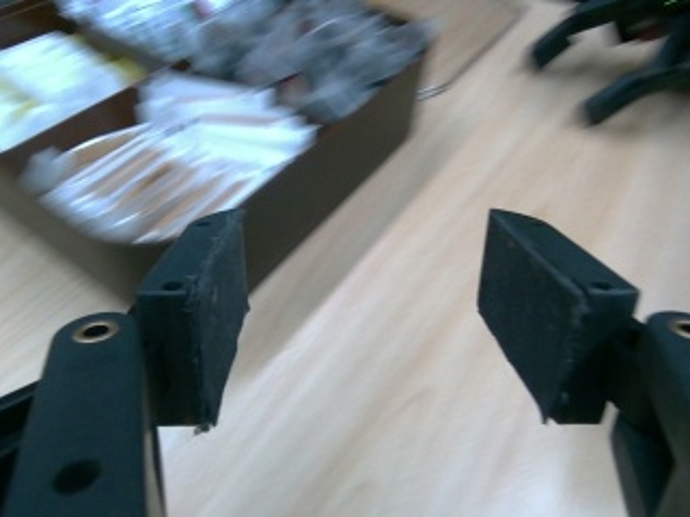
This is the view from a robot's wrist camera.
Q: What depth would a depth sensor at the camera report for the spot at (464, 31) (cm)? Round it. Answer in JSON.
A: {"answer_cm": 45}
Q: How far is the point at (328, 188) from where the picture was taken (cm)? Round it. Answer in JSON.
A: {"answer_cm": 26}
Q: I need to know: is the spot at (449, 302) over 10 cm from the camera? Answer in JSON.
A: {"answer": true}
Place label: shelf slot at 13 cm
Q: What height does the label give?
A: 13 cm
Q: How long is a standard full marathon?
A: A standard marathon is about 42.2 kilometres long.
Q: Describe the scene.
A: Two dark gripper jaws are held open above a light wood-grain surface. At the upper left is a dark, divided container holding white packets and clear-wrapped items, all rather blurry. Part of a black object with prongs shows at the upper right.
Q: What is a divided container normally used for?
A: Keeping small items sorted
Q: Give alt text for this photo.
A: An open black gripper hovers over a pale wooden surface beside a dark box of wrapped items.
